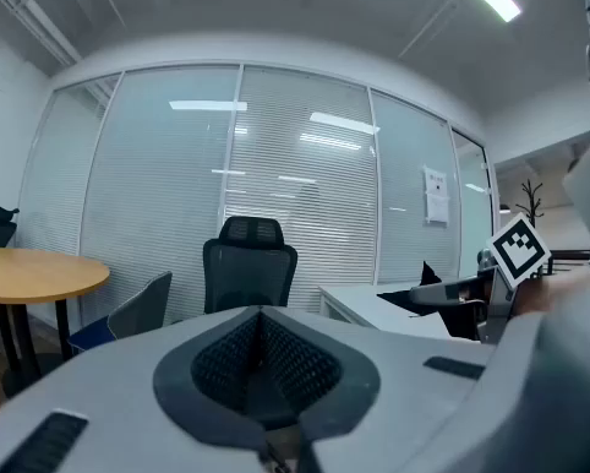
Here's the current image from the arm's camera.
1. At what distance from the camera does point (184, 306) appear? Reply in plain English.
The range from the camera to point (184, 306) is 103.9 centimeters.
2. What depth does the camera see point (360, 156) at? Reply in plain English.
Point (360, 156) appears at a camera distance of 131.3 centimeters.
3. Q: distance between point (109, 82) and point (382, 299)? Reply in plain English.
Point (109, 82) and point (382, 299) are 268.1 centimeters apart.
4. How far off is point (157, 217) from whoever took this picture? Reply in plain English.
Point (157, 217) sits 98.0 centimeters from the camera.
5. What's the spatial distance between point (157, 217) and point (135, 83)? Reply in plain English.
From point (157, 217) to point (135, 83) it is 120.5 centimeters.
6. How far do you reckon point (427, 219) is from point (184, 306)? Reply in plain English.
As the crow flies, point (427, 219) to point (184, 306) is 198.6 centimeters.
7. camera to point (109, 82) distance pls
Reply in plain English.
The distance between the lens and point (109, 82) is 77.4 centimeters.
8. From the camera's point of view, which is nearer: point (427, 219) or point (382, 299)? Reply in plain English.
Comparing how far point (427, 219) and point (382, 299) are from the camera, the nearer is point (382, 299).
